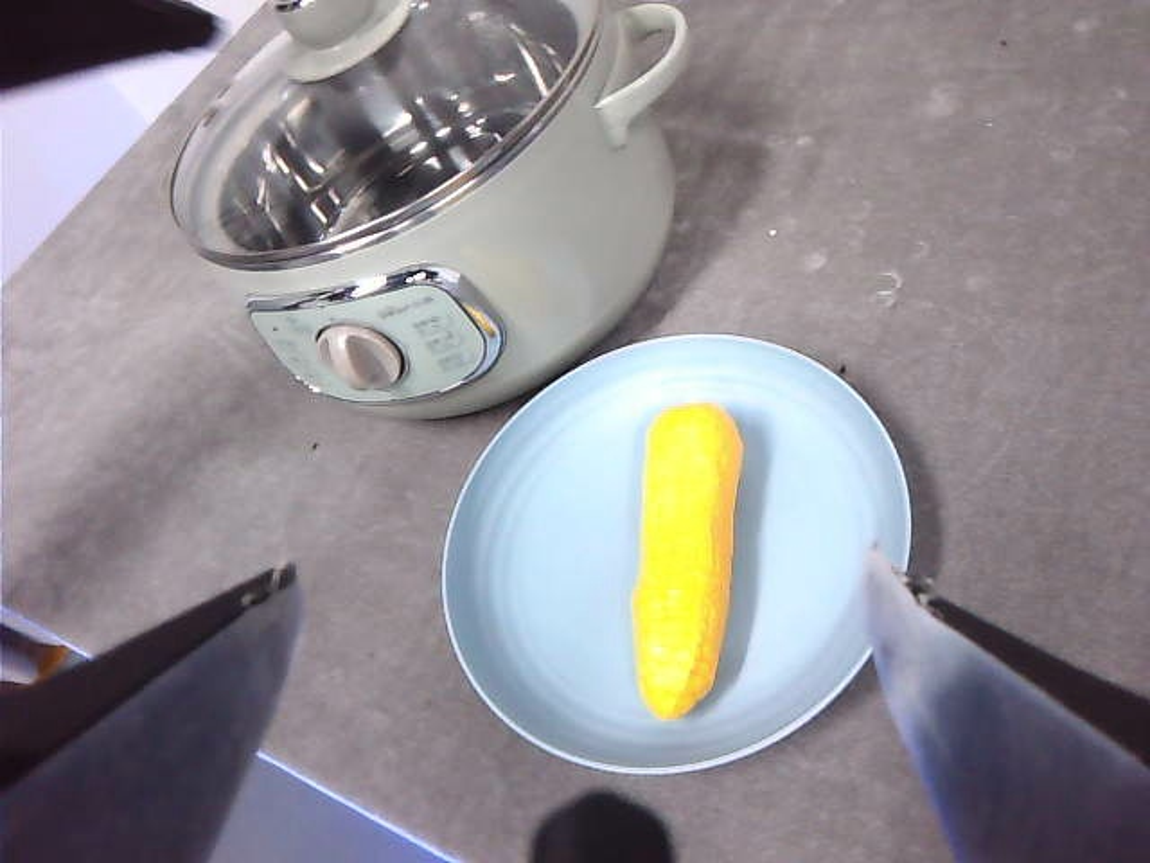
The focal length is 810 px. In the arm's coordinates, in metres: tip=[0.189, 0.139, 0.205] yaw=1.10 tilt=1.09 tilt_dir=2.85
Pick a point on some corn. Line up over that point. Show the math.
Corn: at (680, 597)
Going straight down, the gripper lands at: (765, 852)
Offset right in the image ~ -0.016 m
Offset up in the image ~ 0.080 m
Image right, in the arm's axes = (cos(yaw), sin(yaw)) = (cos(1.10), sin(1.10)) = (0.454, 0.891)
Image up, in the arm's axes = (-sin(yaw), cos(yaw)) = (-0.891, 0.454)
Move = offset right * image right + offset up * image up = -0.016 * (0.454, 0.891) + 0.080 * (-0.891, 0.454) = (-0.079, 0.022) m
New position = tip + move = (0.189, 0.139) + (-0.079, 0.022) = (0.110, 0.161) m
Length of the move = sqrt((-0.079)**2 + 0.022**2) = 0.082 m
Lined up before the move (within 0.02 m)? 0.082 >= 0.02, so no
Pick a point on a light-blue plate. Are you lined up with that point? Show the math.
Light-blue plate: at (541, 556)
Going straight down, the gripper lands at: (765, 852)
Offset right in the image ~ -0.085 m
Offset up in the image ~ 0.126 m
Image right, in the arm's axes = (cos(yaw), sin(yaw)) = (cos(1.10), sin(1.10)) = (0.454, 0.891)
Image up, in the arm's axes = (-sin(yaw), cos(yaw)) = (-0.891, 0.454)
Move = offset right * image right + offset up * image up = -0.085 * (0.454, 0.891) + 0.126 * (-0.891, 0.454) = (-0.151, -0.019) m
New position = tip + move = (0.189, 0.139) + (-0.151, -0.019) = (0.038, 0.120) m
Length of the move = sqrt((-0.151)**2 + (-0.019)**2) = 0.152 m
Lined up (within 0.02 m)? 0.152 >= 0.02, so no
